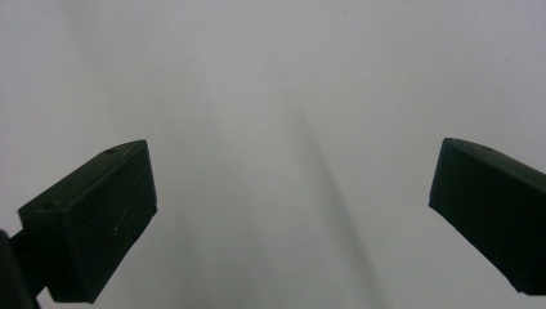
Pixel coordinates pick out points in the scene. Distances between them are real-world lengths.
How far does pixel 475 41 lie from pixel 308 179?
0.150 meters

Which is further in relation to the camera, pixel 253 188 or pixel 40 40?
pixel 40 40

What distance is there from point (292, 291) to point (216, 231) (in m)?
0.060

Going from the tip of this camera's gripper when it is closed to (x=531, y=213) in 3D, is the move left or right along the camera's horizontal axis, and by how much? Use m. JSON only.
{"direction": "right", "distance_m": 0.048}

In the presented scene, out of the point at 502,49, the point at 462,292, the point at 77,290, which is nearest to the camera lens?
the point at 77,290

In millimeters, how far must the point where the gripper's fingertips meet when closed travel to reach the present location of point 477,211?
60

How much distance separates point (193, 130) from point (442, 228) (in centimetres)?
17.2

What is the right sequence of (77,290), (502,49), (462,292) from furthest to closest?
(502,49) > (462,292) > (77,290)

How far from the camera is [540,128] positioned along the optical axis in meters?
0.181

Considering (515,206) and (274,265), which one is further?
(274,265)

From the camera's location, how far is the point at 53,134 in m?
0.193

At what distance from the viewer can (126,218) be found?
0.073 metres

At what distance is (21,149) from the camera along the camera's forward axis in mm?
192

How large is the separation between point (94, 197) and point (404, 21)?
0.706ft

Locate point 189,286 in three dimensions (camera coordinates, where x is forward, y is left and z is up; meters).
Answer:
(0.175, 0.052, -0.083)

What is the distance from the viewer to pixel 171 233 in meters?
0.180

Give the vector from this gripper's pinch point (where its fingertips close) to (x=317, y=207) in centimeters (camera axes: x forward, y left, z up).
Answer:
(6.7, -2.0, -2.8)

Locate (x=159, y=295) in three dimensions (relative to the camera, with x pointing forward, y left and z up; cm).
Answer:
(17.5, 7.1, -8.9)

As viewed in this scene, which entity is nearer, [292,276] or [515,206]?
[515,206]

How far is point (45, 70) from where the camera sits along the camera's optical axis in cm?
20.0

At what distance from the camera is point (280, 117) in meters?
0.188

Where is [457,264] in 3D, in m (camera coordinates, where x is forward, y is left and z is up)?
(0.170, -0.113, -0.068)

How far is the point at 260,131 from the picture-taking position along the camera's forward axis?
187 mm

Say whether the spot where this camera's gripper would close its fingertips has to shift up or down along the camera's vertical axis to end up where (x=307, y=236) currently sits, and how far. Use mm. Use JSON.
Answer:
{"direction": "down", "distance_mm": 45}

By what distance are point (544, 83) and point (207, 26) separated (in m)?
0.232

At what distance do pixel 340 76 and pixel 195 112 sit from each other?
0.336 ft

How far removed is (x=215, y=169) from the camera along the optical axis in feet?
0.607
